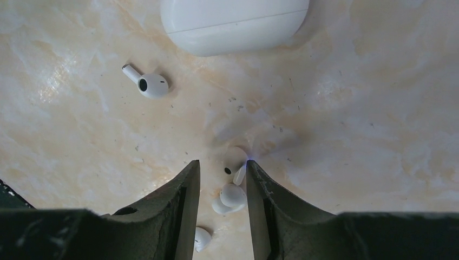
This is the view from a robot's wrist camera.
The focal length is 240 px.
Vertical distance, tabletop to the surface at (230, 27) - 2.3 cm
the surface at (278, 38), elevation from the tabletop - 1.8 cm
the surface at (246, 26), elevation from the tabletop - 2.3 cm
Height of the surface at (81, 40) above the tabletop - 0.0 cm
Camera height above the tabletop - 12.9 cm
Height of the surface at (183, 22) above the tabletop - 2.3 cm
